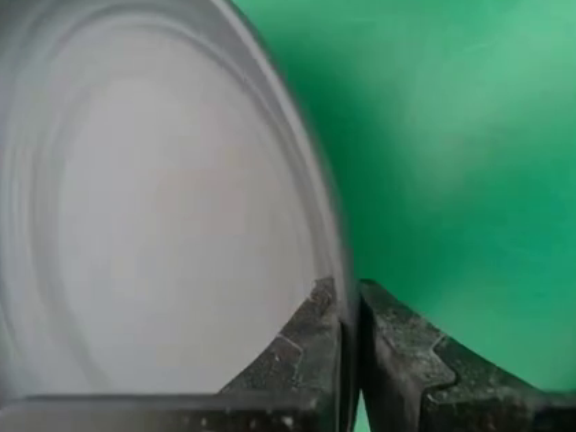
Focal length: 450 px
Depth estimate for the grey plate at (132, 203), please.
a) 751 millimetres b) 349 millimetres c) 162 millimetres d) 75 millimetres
c
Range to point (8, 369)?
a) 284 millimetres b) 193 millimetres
b
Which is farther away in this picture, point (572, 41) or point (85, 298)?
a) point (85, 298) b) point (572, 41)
a
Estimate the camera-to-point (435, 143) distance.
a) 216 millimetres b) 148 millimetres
b
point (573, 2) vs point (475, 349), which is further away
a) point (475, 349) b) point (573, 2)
a
